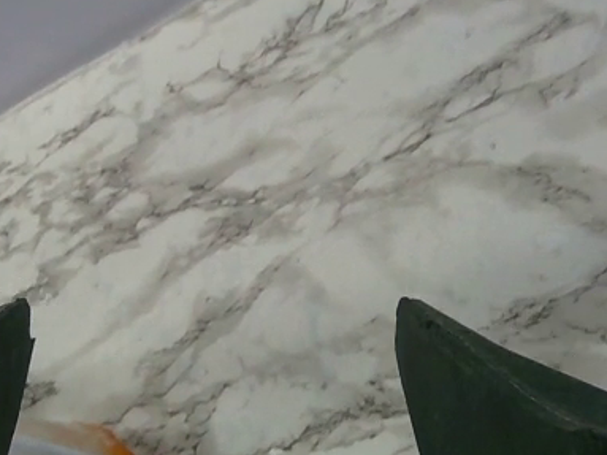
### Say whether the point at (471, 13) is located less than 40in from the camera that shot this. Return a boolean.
true

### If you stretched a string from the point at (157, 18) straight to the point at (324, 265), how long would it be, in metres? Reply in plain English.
A straight line from the point at (157, 18) to the point at (324, 265) would be 0.336m long.

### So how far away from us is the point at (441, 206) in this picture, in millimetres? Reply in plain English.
In this image, the depth of the point at (441, 206) is roughly 349mm.

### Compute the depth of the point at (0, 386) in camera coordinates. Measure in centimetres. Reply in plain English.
In camera coordinates, the point at (0, 386) has a depth of 12.4cm.

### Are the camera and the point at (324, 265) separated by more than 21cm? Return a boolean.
true

